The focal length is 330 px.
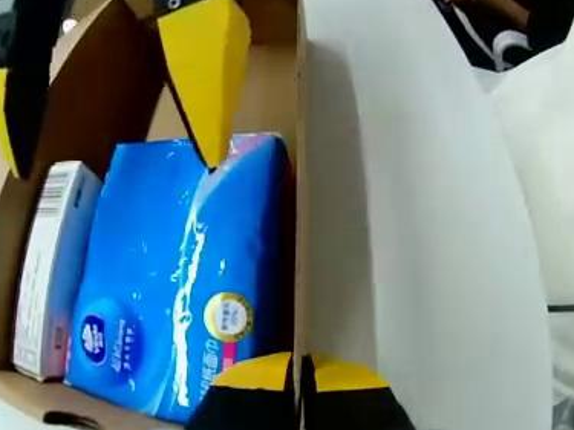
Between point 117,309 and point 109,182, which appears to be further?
point 109,182

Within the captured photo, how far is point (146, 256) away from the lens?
132 millimetres

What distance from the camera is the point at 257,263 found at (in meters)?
0.130

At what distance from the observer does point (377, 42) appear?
0.259 meters

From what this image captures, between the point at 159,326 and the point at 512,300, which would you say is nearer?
the point at 159,326

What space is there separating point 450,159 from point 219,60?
0.182 meters

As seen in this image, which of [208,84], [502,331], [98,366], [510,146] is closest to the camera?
[208,84]

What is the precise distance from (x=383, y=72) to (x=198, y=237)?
204 millimetres

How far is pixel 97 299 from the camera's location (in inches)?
4.98

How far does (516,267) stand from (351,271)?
111mm

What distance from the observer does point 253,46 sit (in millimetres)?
263

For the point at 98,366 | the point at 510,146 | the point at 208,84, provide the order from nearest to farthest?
the point at 208,84 < the point at 98,366 < the point at 510,146

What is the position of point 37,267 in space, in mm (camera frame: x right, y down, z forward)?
(-129, 27, 129)

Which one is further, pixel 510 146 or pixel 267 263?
pixel 510 146

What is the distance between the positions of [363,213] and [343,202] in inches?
0.55

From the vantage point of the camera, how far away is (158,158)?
0.154 m

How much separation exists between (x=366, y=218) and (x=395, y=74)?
0.441 ft

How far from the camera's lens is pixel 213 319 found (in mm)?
118

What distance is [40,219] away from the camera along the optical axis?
0.139m

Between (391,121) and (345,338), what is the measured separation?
0.499 feet

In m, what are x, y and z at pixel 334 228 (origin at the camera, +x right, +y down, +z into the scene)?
(0.028, 0.008, 0.192)

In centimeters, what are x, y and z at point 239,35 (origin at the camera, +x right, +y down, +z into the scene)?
(-1.3, -4.8, 7.7)

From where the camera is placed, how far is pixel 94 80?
7.53 inches
